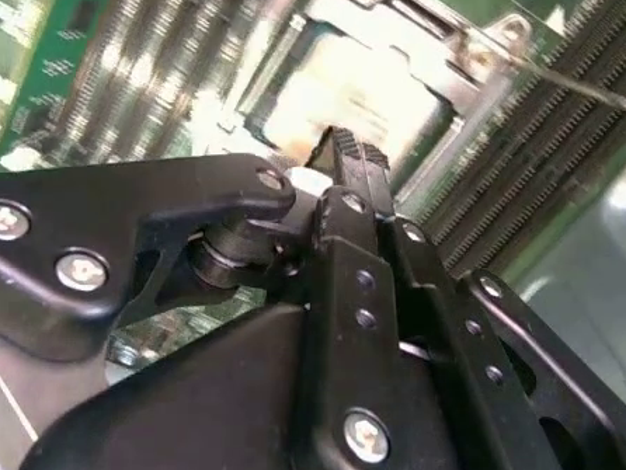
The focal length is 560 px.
less depth (the spot at column 44, row 354 vs the spot at column 609, row 451) = the spot at column 44, row 354
less depth (the spot at column 250, row 146 vs the spot at column 431, row 355) = the spot at column 431, row 355
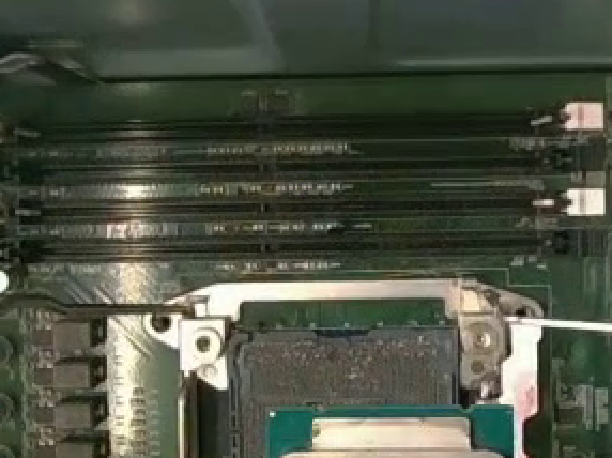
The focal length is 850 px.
less depth (the spot at column 345, row 43 vs the spot at column 602, row 334) = the spot at column 345, row 43
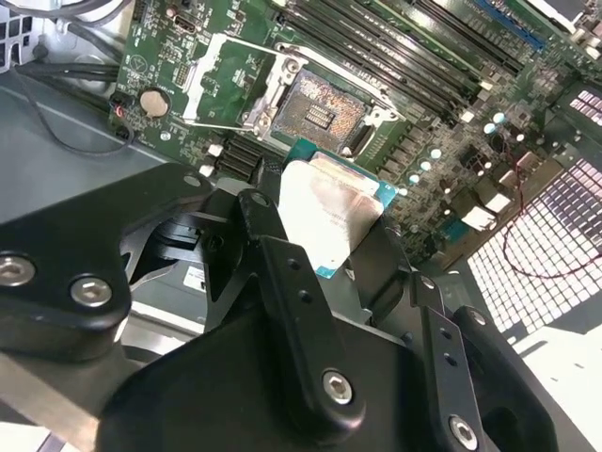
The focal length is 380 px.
less depth (the spot at column 381, row 261 vs the spot at column 37, row 46) = the spot at column 381, row 261
